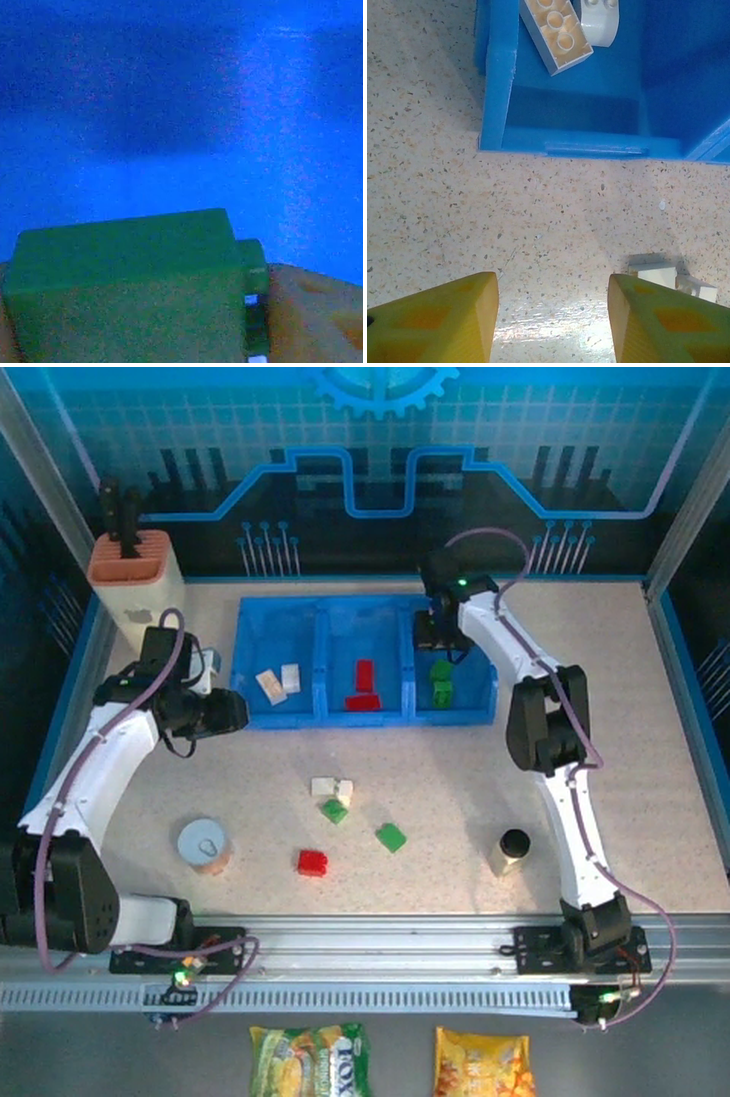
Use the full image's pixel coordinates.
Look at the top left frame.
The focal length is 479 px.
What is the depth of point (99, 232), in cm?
8.6
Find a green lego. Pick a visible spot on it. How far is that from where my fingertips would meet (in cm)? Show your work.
Where the fingertips would meet: pixel (146, 287), depth ≈ 9.3 cm
Green lego: pixel (133, 300), depth ≈ 7.7 cm
Forward = object depth - fingertip depth = 7.7 - 9.3 = -1.6 cm
Right of the fingertips ≈ -0.2 cm
Down from the fingertips ≈ -0.4 cm
Distance = sqrt(forward^2 + right^2 + down^2) = sqrt((-1.6)^2 + (-0.2)^2 + (-0.4)^2) = 1.7 cm
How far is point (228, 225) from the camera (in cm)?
8.5
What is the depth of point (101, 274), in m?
0.076
